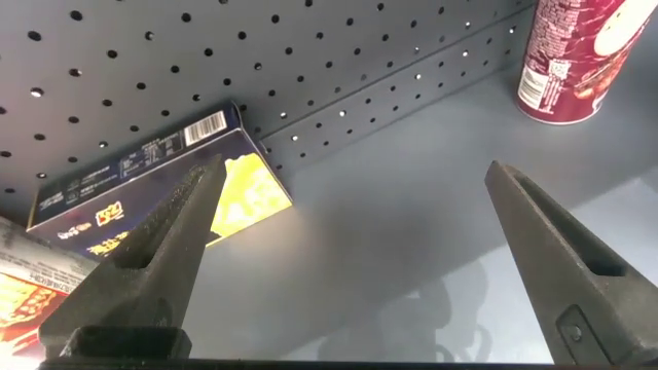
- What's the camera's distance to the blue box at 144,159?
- ~229 mm.
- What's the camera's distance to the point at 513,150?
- ~290 mm.
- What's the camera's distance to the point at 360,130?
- ~322 mm.
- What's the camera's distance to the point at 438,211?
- ~279 mm.
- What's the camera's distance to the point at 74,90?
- ~203 mm.
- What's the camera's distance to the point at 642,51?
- ~309 mm.
